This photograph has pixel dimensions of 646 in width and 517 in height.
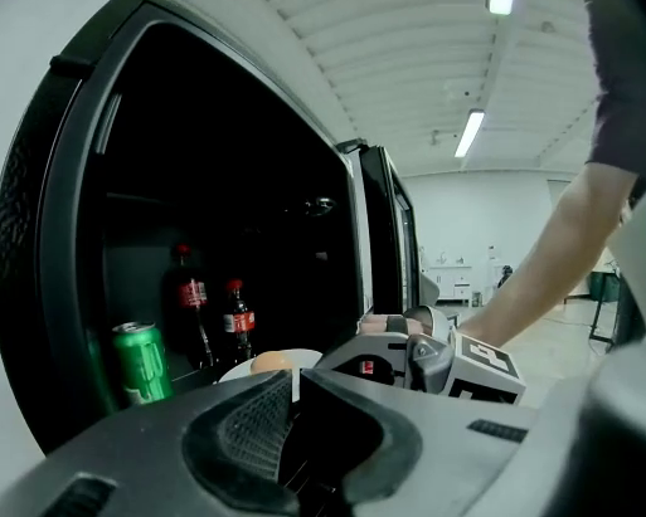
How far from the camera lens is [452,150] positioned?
10.462 ft

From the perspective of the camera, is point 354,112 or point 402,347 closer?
point 402,347

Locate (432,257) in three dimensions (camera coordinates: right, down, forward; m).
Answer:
(2.260, -0.055, 3.736)

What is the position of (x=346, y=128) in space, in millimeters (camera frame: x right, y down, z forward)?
(393, -1924, 2583)

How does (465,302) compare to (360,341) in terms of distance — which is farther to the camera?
(465,302)

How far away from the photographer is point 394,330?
0.523ft

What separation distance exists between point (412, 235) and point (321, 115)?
7.164 ft

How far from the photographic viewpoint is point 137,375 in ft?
0.428

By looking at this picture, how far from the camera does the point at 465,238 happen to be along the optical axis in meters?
3.511

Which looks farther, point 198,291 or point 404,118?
point 404,118

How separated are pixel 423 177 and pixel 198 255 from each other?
4.661m

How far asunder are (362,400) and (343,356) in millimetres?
108

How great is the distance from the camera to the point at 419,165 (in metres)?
3.819

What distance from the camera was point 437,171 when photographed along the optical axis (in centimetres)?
369.4

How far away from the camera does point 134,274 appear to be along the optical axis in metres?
0.241

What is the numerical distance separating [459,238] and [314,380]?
14.693ft

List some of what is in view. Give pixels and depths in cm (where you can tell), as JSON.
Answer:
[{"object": "plate", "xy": [301, 360]}, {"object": "green can", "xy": [142, 362], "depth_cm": 13.8}]

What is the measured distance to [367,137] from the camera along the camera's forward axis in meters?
2.993
